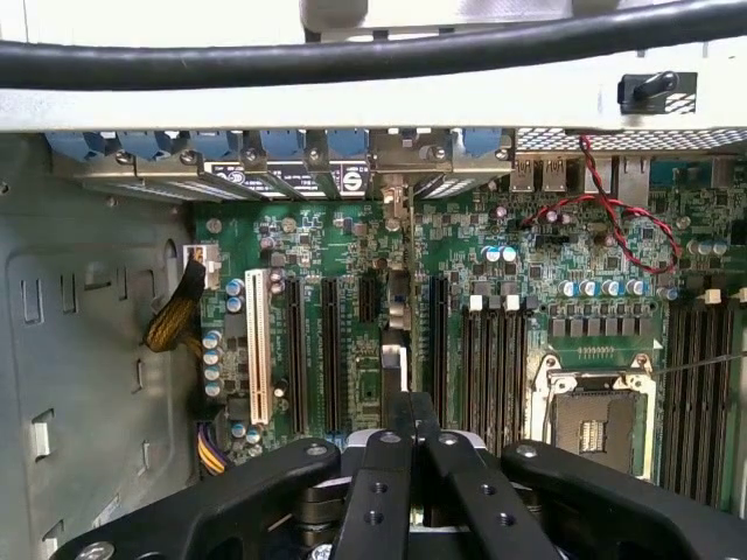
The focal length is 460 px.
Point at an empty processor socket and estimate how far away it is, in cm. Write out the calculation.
Position in the image: (594, 432)
Endpoints: (551, 422), (632, 432)
Size in the image = sqrt((632 - 551)^2 + (432 - 422)^2) = 82 px
True size ≈ 5.1 cm
Distance = focal length * true size / size in the image = 460 * 5.1 / 82 = 28.6 cm
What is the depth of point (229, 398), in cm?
26.4
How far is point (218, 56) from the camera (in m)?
0.102
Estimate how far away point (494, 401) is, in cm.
26.9
